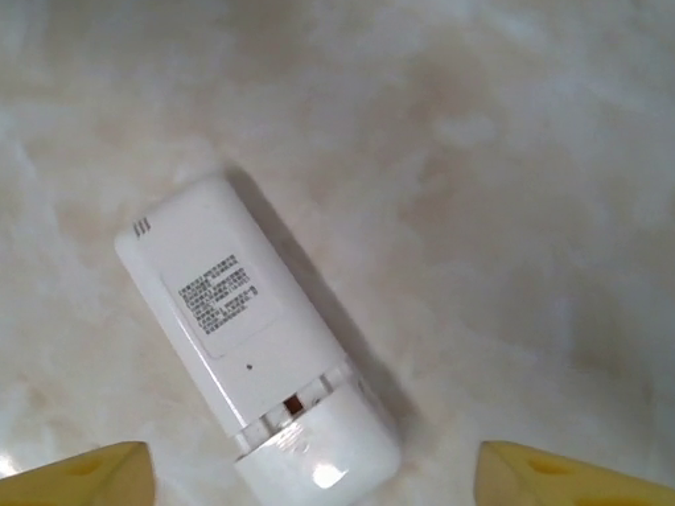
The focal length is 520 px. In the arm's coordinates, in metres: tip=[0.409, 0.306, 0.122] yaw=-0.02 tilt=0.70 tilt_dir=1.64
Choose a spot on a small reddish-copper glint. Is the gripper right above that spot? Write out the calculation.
Small reddish-copper glint: pixel (297, 407)
Where the gripper would land: (333, 435)
Offset right in the picture ≈ -0.013 m
Offset up in the picture ≈ 0.010 m
Picture right, in the arm's axes = (cos(yaw), sin(yaw)) = (cos(-0.02), sin(-0.02)) = (1.000, -0.020)
Picture up, in the arm's axes = (-sin(yaw), cos(yaw)) = (0.020, 1.000)
Move = offset right × picture right + offset up × picture up = -0.013 × (1.000, -0.020) + 0.010 × (0.020, 1.000) = (-0.013, 0.010) m
New position = tip + move = (0.409, 0.306) + (-0.013, 0.010) = (0.396, 0.316) m
Length of the move = √((-0.013)² + 0.010²) = 0.016 m
Lined up (within 0.02 m)? 0.016 < 0.02, so yes
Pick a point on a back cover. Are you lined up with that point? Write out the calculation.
Back cover: pixel (319, 457)
Where the gripper would land: (333, 435)
Offset right in the picture ≈ -0.005 m
Offset up in the picture ≈ -0.007 m
Picture right, in the arm's axes = (cos(yaw), sin(yaw)) = (cos(-0.02), sin(-0.02)) = (1.000, -0.020)
Picture up, in the arm's axes = (-sin(yaw), cos(yaw)) = (0.020, 1.000)
Move = offset right × picture right + offset up × picture up = -0.005 × (1.000, -0.020) + (-0.007) × (0.020, 1.000) = (-0.005, -0.007) m
New position = tip + move = (0.409, 0.306) + (-0.005, -0.007) = (0.404, 0.299) m
Length of the move = √((-0.005)² + (-0.007)²) = 0.009 m
Lined up (within 0.02 m)? 0.009 < 0.02, so yes
